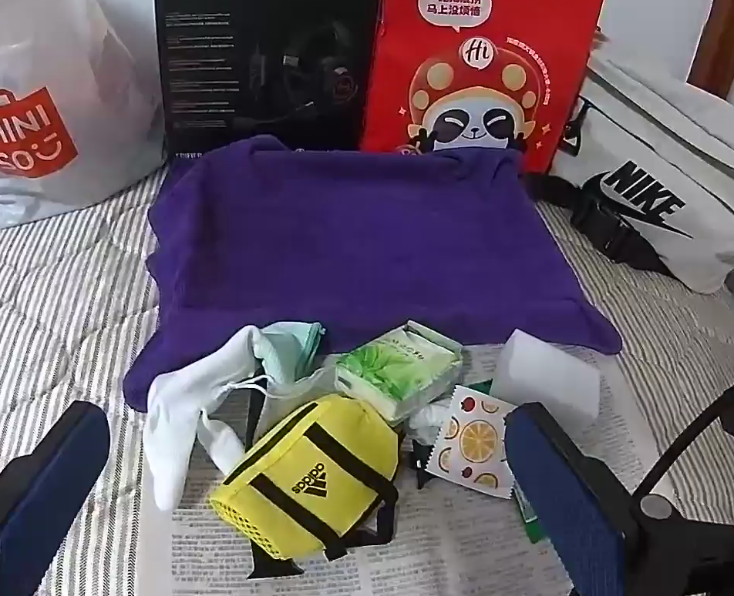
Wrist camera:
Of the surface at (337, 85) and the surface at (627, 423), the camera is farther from the surface at (337, 85).
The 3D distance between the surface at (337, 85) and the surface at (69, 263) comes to 31 cm.
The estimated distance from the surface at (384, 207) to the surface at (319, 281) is 12 cm.
